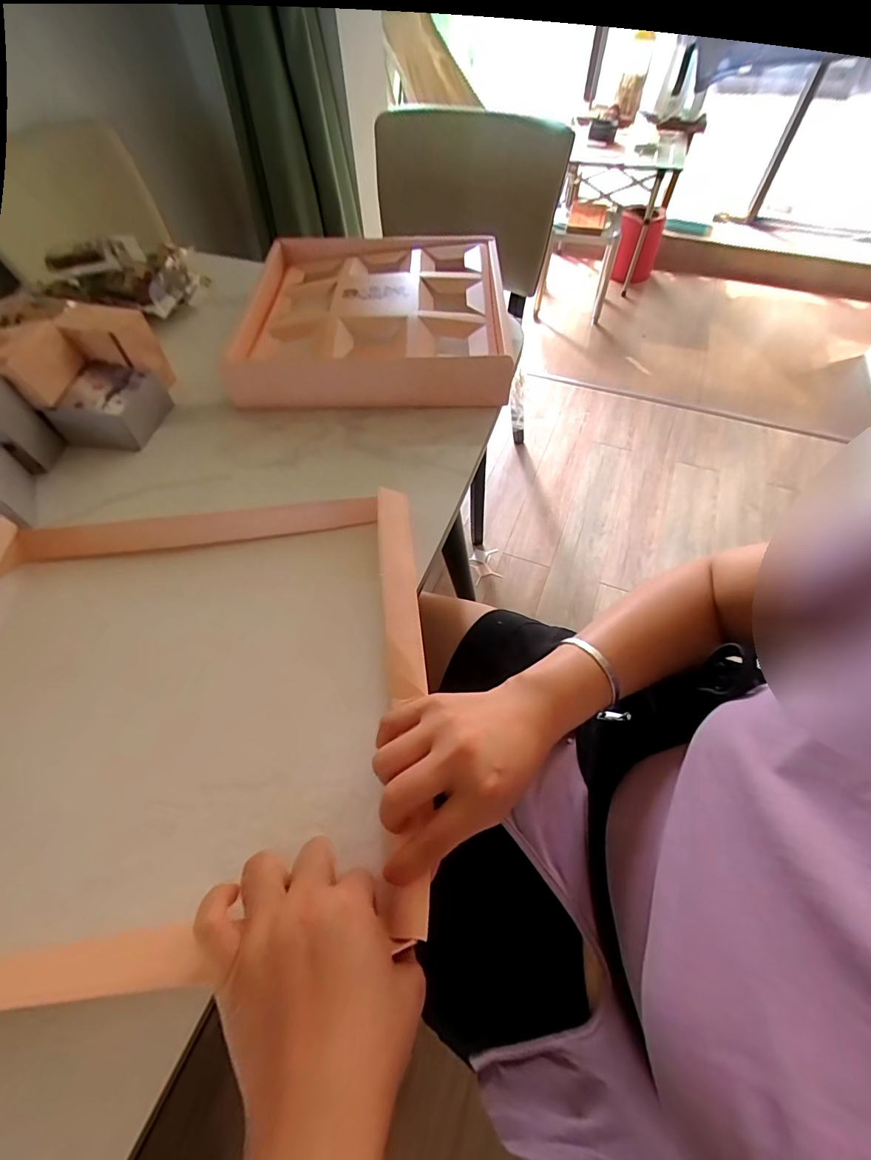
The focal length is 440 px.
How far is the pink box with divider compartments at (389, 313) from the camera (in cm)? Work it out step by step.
Edge pixels: (231, 338), (520, 338)
Actual span ≈ 40.4 cm
Span in pixels = 520 − 231 = 289 px
Depth = focal length × actual span / span in pixels = 440 × 40.4 / 289 = 61.5 cm
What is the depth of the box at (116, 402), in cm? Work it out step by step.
Edge pixels: (144, 372), (79, 447)
Actual span ≈ 11.5 cm
Span in pixels = √((144 − 79)² + (447 − 372)²) = 99 px
Depth = focal length × actual span / span in pixels = 440 × 11.5 / 99 = 51.1 cm
